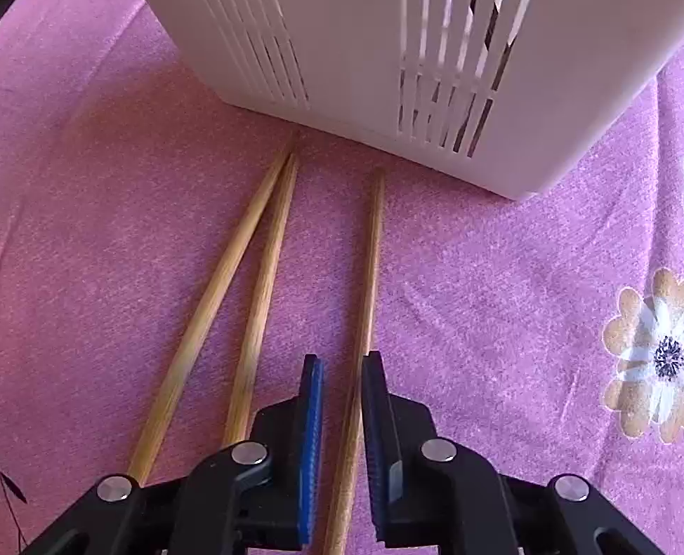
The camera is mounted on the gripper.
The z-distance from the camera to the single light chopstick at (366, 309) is 5.5 inches.
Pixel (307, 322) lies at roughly 5.7 inches from the camera.
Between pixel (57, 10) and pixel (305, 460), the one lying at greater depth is pixel (57, 10).
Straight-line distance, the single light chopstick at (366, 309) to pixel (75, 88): 7.3 inches.
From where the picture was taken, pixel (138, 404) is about 5.7 inches away.
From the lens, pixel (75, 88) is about 7.0 inches away.
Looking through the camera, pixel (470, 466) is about 3.0 inches away.
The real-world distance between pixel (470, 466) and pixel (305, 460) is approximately 1.3 inches.
